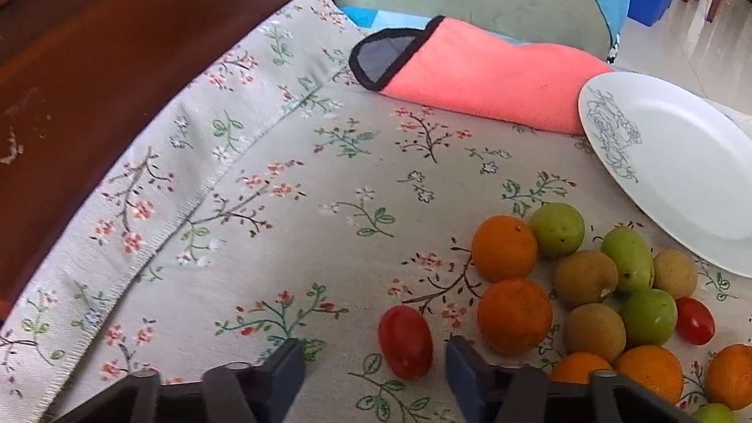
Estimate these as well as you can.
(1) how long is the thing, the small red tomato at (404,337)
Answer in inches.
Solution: approx. 1.2 in
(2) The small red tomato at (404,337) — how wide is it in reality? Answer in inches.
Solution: approx. 0.8 in
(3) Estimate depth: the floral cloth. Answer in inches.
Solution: approx. 9.0 in
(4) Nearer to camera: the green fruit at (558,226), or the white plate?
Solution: the green fruit
